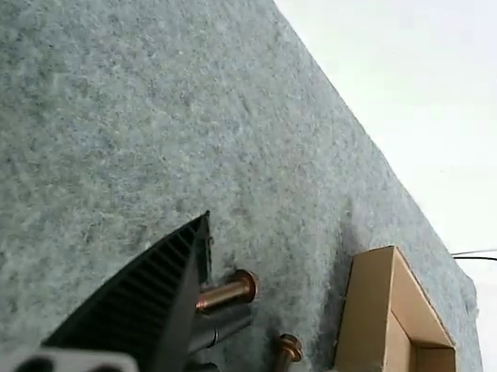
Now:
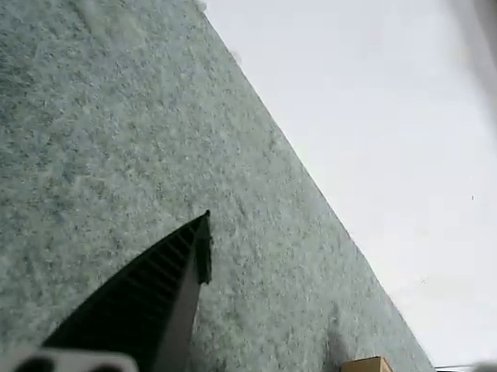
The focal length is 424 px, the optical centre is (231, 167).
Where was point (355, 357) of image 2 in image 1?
[369, 246]
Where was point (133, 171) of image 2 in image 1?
[119, 68]
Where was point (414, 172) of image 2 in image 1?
[434, 56]
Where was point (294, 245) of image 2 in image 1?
[304, 141]
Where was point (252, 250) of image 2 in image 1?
[258, 147]
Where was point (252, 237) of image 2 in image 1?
[257, 134]
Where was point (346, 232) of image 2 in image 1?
[361, 127]
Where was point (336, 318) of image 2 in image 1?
[349, 211]
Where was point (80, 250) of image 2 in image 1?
[68, 150]
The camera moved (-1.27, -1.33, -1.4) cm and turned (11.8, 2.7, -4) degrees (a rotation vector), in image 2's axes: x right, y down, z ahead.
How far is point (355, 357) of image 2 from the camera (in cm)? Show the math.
Match in image 1: (369, 246)
Lens distortion: small
With the camera's turn undone = (369, 246) rotated by (-11.8, -2.7, 4) degrees = (346, 349)
Shift in x = 346 − 355 = -9 px, too small to triangulate
Depth ≈ 43.1 cm
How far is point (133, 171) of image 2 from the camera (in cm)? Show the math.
Match in image 1: (119, 68)
Lens distortion: small
With the camera's turn undone = (119, 68) rotated by (-11.8, -2.7, 4) degrees = (105, 148)
Shift in x = 105 − 133 = -28 px
Pixels from centre = 105 − 231 = -126 px
Depth = (focal length × move right − pixels from centre × move ahead) ÷ shift = (424 × (-1.27) − (-126) × (-1.4)) ÷ (-28) = (-538.48 − 176.4) ÷ (-28) = -714.88 ÷ (-28) = 25.5 cm
